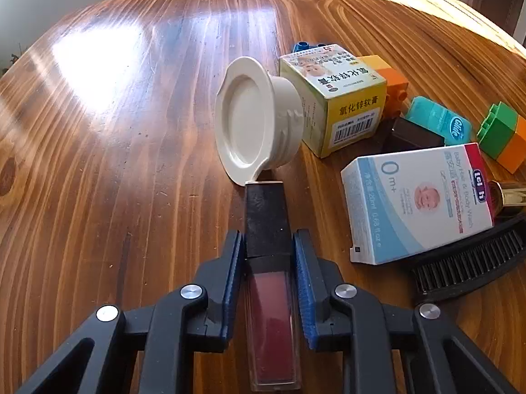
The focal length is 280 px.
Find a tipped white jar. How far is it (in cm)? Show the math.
Location: (253, 121)
Edge pixels: (259, 62), (259, 174)
Size in the image = 174 − 62 = 112 px
Real size ≈ 5.1 cm
Depth = focal length × real size / size in the image = 280 × 5.1 / 112 = 12.8 cm
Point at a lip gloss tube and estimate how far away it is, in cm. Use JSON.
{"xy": [272, 271], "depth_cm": 10.4}
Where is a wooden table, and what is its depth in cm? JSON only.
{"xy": [87, 180], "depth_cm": 16.1}
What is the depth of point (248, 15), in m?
0.321
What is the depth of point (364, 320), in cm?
6.5
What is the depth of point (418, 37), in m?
0.287
